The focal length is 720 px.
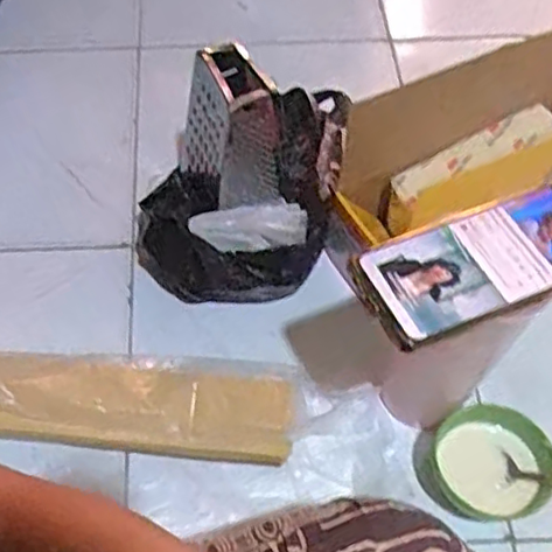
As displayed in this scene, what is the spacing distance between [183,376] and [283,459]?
10.7cm

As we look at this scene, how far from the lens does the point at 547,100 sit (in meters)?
0.71

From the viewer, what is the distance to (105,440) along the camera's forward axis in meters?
0.58

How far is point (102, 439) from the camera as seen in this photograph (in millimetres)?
579

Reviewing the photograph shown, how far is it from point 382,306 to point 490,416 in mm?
192

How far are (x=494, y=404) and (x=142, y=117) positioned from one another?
570 mm

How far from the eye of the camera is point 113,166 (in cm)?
95.5

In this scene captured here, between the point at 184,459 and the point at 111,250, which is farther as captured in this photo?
the point at 111,250

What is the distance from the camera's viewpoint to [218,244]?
0.64 m

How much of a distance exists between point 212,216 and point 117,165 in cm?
34.8

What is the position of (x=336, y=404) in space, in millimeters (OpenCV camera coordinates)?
(51, 110, 613)

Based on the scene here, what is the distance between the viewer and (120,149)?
3.117 feet

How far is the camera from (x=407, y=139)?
2.173 ft

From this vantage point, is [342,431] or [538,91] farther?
[538,91]

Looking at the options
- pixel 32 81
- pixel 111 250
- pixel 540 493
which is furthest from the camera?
pixel 32 81

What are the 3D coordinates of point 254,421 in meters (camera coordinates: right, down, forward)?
(-0.017, 0.119, 0.580)

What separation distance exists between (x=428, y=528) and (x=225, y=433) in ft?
0.70

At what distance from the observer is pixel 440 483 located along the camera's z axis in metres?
0.58

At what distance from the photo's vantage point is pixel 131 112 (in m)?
0.94

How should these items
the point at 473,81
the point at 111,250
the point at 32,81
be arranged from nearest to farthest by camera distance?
the point at 473,81 < the point at 111,250 < the point at 32,81

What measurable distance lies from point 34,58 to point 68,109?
0.238 ft

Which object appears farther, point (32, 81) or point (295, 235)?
point (32, 81)

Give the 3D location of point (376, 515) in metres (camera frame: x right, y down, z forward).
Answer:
(0.058, 0.138, 0.413)
